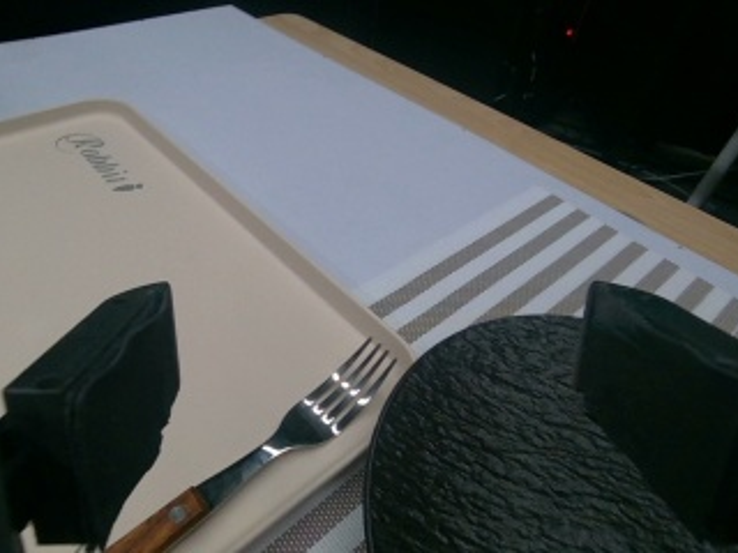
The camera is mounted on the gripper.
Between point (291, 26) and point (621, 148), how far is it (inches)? About 56.1 inches.
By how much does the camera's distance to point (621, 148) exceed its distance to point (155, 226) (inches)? About 55.3 inches.
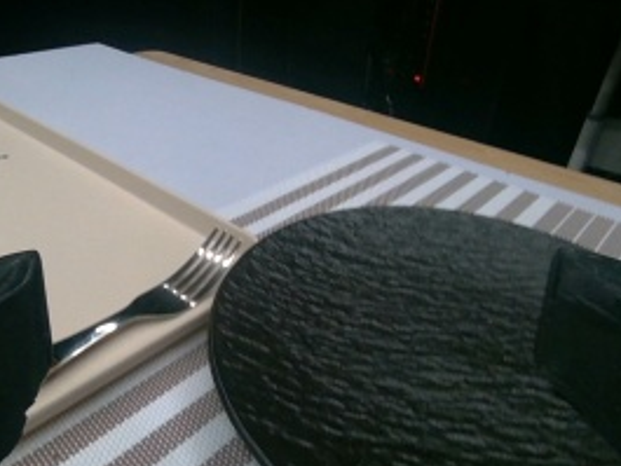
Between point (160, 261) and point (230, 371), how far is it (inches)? About 4.1 inches.
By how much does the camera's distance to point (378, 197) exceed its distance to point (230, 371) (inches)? About 7.1 inches.
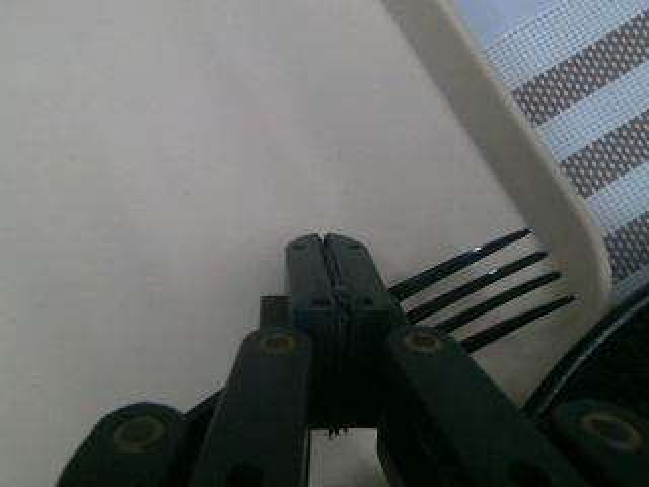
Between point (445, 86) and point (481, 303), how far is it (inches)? About 2.2 inches.
